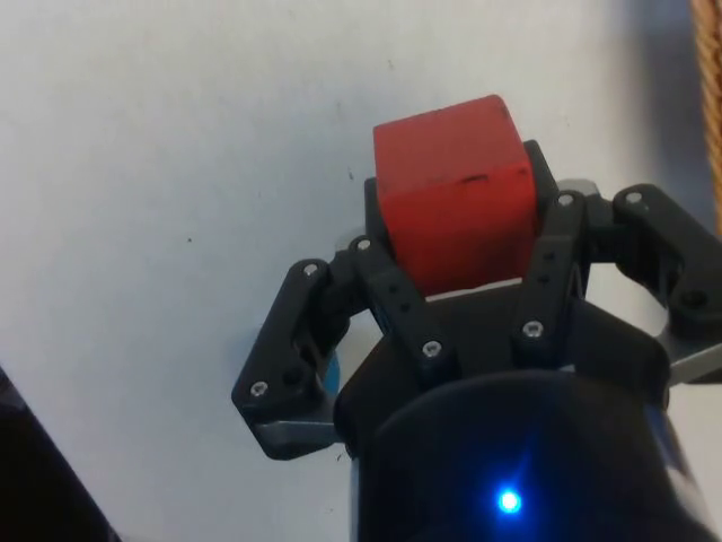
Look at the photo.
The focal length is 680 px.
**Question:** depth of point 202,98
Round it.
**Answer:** 39 centimetres from the camera.

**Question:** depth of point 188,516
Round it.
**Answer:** 61 centimetres from the camera.

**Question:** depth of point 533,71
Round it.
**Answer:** 37 centimetres from the camera.

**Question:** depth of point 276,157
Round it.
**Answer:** 41 centimetres from the camera.

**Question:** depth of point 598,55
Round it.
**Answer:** 37 centimetres from the camera.

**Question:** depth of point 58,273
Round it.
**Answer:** 46 centimetres from the camera.

